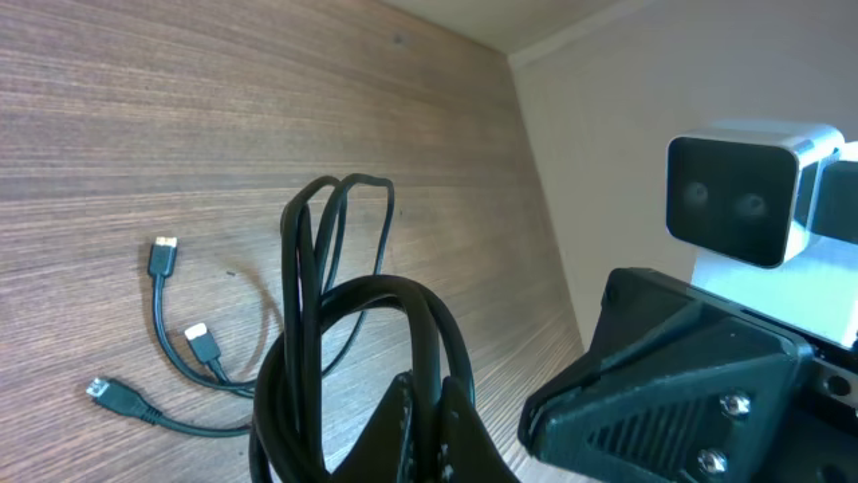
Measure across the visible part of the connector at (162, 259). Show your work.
Real size ~ 2.6 cm
Endpoints: (161, 275), (164, 237)
Apparent size = sqrt((164 - 161)**2 + (275 - 237)**2) = 38 px
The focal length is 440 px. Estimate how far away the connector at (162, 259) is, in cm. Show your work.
Distance from the camera = focal length * real size / apparent size = 440 * 2.6 / 38 = 30.1 cm
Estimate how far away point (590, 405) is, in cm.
12.3
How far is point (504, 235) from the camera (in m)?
0.693
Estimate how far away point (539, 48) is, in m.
0.812
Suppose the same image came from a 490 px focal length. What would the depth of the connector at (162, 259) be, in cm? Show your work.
Distance from the camera = focal length * real size / apparent size = 490 * 2.6 / 38 = 33.5 cm
